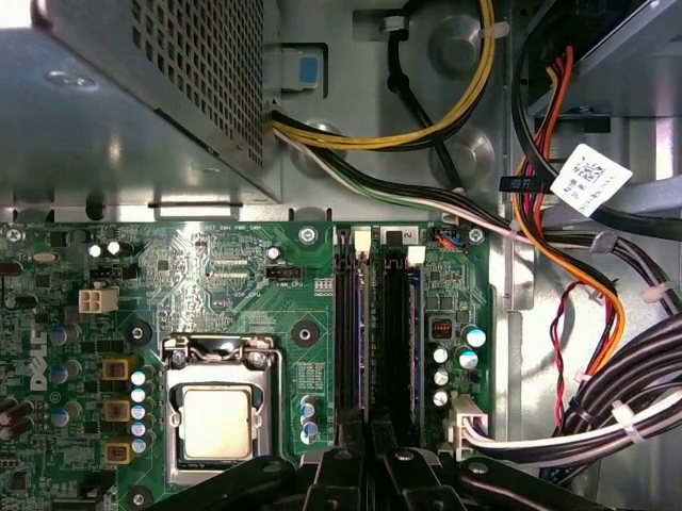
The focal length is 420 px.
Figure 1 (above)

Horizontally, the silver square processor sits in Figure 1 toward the left.
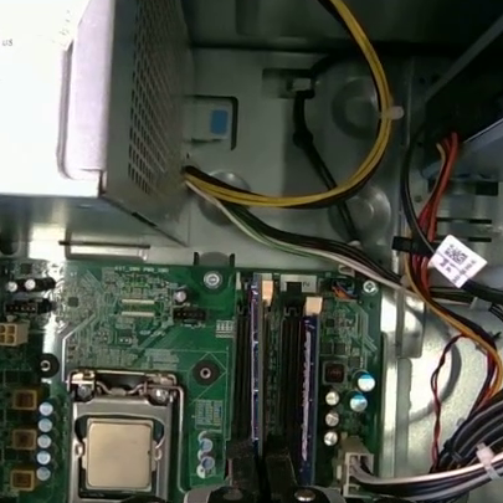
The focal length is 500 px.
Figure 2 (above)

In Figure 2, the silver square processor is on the left.
